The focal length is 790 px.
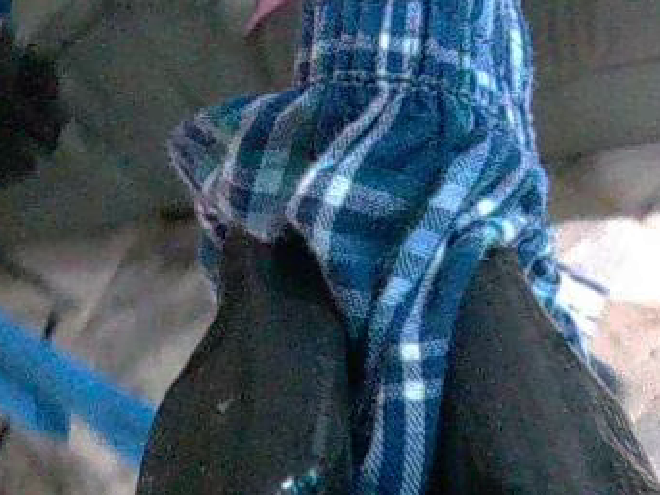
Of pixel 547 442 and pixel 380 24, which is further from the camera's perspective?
pixel 380 24

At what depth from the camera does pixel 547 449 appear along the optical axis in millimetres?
59

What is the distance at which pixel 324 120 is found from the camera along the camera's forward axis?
84mm

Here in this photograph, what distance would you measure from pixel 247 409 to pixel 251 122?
40 mm

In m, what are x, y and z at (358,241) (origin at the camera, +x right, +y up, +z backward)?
(0.003, 0.001, -0.072)

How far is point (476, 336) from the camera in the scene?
6.6 cm

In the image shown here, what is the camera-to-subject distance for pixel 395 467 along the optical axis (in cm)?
6.4

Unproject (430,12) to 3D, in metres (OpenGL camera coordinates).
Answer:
(0.011, 0.026, -0.085)

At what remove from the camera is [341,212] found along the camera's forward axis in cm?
7.2

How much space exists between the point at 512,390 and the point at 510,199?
26 millimetres

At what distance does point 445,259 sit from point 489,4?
0.035 meters

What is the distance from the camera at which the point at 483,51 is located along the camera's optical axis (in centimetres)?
8.7

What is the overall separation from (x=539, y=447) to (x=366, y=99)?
40mm

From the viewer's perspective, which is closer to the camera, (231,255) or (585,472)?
(585,472)

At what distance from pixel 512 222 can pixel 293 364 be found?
0.100ft

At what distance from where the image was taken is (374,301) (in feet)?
0.226

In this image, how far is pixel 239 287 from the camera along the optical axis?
7.4 centimetres

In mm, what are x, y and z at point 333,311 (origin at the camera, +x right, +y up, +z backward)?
(0, -6, -70)

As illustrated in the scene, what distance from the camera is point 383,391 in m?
0.064
